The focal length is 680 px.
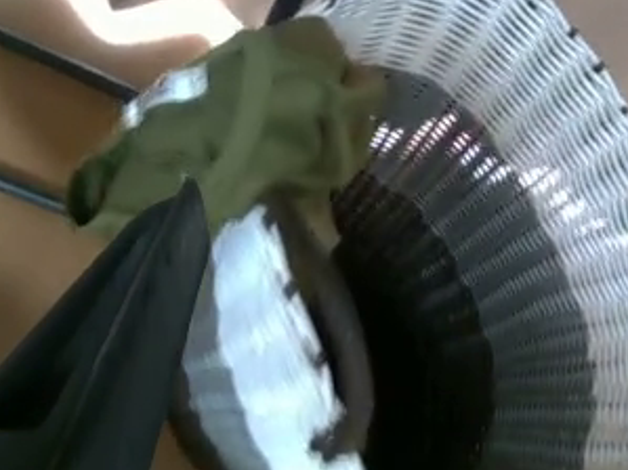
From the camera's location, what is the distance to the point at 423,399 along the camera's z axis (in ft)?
2.573

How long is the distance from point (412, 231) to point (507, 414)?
0.755 ft

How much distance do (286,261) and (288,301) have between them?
0.068 feet

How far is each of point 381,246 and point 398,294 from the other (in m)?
0.061

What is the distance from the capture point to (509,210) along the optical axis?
0.650 metres

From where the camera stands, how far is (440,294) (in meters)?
0.775

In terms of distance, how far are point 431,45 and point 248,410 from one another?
34.2cm

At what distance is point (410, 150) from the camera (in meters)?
0.710

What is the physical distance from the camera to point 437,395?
0.773 metres

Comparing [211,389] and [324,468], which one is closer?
[324,468]

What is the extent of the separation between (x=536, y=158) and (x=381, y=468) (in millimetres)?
404

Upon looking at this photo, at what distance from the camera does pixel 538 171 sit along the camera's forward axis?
594mm

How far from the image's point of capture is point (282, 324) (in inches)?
13.91

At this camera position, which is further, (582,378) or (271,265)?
(582,378)

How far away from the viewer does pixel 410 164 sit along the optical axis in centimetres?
72.7

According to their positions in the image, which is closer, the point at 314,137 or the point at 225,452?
the point at 314,137

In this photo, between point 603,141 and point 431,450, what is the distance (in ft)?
1.367

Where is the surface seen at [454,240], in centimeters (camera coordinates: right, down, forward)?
(15.7, 0.6, 74.1)

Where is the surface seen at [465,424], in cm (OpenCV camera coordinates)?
(16.9, 21.1, 74.0)

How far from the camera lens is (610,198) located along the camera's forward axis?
1.712ft

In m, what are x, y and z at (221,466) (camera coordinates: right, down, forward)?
(-0.081, 0.210, 0.631)
